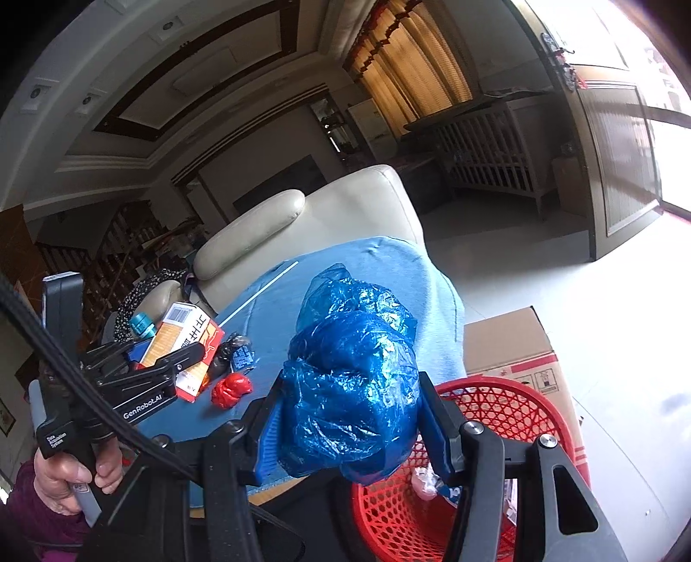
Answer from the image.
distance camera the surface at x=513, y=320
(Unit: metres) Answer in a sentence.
The camera is separated from the surface at x=513, y=320 by 0.48 meters.
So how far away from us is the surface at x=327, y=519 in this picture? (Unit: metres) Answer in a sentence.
In this image, the depth of the surface at x=327, y=519 is roughly 0.23 meters.
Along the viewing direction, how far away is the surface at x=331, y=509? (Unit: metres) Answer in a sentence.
In camera coordinates, the surface at x=331, y=509 has a depth of 0.25 meters.
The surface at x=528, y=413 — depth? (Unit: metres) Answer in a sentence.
The range from the camera to the surface at x=528, y=413 is 0.24 meters.
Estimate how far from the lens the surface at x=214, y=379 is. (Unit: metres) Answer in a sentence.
Along the camera's viewing axis, the surface at x=214, y=379 is 0.52 meters out.
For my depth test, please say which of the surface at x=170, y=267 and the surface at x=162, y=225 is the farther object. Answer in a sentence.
Of the surface at x=170, y=267 and the surface at x=162, y=225, the more remote from the camera is the surface at x=162, y=225.
